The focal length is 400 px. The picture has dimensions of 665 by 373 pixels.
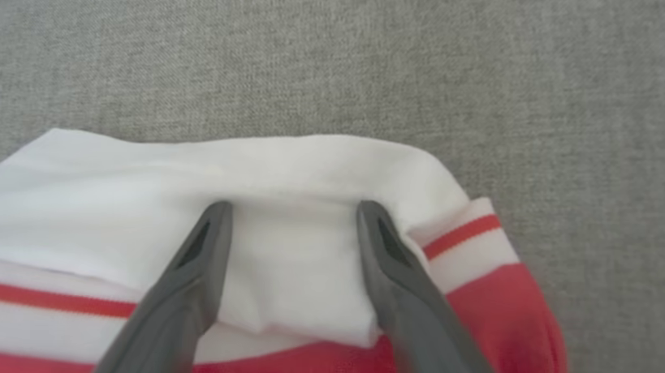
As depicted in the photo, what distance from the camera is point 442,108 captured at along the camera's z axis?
4.01 inches

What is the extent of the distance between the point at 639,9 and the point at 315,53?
79 mm

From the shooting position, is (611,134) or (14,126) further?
(14,126)

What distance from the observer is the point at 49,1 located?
14.1 centimetres

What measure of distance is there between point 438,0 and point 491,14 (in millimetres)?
14

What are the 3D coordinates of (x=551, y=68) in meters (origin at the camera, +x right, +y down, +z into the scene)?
(0.052, -0.028, 0.097)

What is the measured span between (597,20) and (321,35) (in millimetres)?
68

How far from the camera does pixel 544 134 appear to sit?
0.096m

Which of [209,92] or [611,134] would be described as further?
[209,92]

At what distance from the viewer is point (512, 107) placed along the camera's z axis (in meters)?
0.098

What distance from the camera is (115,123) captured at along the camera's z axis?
0.125m

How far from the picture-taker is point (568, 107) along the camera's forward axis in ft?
0.312

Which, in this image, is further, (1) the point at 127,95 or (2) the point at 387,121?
(1) the point at 127,95

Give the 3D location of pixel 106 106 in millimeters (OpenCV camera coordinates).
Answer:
(-75, -26, 127)

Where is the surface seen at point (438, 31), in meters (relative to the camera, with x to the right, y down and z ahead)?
(0.028, -0.041, 0.105)

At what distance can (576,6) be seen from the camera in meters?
0.097

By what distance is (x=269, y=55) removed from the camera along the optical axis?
0.116 meters

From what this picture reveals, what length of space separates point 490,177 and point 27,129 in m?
0.151

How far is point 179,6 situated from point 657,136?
0.445ft

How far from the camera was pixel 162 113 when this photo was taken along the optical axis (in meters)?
0.121
